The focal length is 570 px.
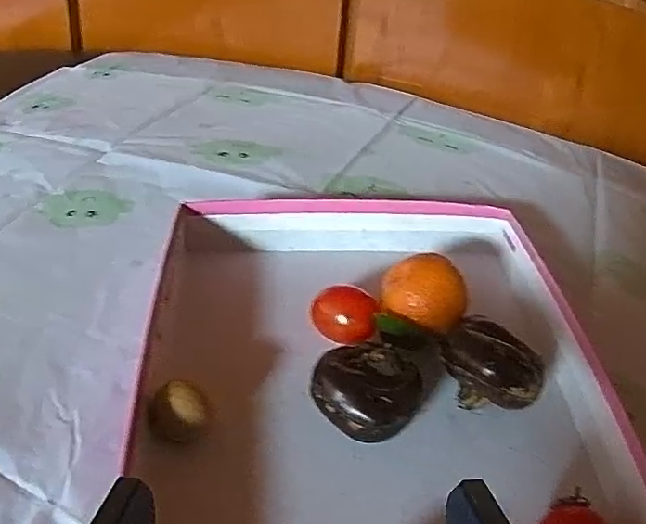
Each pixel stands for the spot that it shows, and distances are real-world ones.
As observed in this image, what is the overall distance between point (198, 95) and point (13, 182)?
19.5 cm

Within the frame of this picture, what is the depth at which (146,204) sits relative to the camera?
353mm

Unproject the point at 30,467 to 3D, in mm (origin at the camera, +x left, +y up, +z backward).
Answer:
(115, -78, -192)

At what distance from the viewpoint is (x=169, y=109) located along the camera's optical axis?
0.478 meters

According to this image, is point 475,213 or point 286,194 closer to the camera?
point 475,213

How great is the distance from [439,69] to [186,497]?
0.481 meters

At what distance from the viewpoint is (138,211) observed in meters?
0.346

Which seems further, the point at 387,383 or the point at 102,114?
the point at 102,114

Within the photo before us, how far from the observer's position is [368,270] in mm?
306

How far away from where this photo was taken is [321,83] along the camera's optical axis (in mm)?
543

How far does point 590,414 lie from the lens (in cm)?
21.9

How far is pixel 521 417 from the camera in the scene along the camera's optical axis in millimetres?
230

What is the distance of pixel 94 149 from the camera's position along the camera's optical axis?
0.414 m

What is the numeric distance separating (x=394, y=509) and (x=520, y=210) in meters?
0.253

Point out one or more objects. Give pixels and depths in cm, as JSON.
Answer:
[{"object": "tomato", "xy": [345, 313], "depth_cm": 24.8}, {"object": "pink-rimmed tray", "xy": [599, 386], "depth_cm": 21.6}, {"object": "small brown fruit", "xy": [179, 411], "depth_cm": 19.6}]

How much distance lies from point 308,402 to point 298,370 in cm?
1.8

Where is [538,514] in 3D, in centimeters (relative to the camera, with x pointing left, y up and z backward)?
(-8.4, -9.4, -19.2)

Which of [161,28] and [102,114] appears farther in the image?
[161,28]
